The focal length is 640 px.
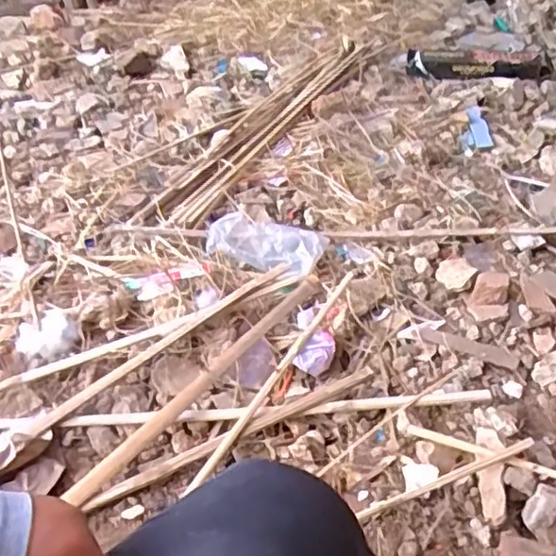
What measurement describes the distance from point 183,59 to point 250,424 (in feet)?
4.134

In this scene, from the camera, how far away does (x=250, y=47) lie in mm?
1946

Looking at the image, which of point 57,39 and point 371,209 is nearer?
point 371,209

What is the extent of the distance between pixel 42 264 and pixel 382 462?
708mm

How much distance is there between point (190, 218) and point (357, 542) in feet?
2.999

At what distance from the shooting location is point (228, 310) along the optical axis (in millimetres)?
1060

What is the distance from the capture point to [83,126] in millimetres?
1574

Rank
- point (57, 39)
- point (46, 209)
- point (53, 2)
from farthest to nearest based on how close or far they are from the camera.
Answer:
point (53, 2)
point (57, 39)
point (46, 209)

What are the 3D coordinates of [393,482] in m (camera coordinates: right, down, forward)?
(0.160, 0.285, 0.868)

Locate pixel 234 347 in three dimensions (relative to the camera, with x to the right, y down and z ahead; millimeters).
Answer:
(-66, 108, 974)

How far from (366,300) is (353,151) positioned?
485mm

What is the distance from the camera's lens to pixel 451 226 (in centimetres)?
126.2

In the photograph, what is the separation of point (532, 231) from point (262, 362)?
61.5cm

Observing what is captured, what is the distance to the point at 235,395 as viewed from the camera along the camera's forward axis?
3.202 ft

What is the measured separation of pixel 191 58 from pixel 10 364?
3.693 feet

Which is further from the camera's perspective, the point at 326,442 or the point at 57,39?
the point at 57,39

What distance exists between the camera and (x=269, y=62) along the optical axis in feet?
6.064

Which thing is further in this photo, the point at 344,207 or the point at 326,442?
the point at 344,207

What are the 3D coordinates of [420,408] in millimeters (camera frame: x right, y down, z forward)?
(215, 196, 946)

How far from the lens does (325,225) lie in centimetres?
129.8

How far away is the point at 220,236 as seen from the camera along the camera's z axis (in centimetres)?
118.6

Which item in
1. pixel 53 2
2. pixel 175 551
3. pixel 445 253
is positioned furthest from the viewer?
pixel 53 2

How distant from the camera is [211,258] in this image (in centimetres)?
113.7
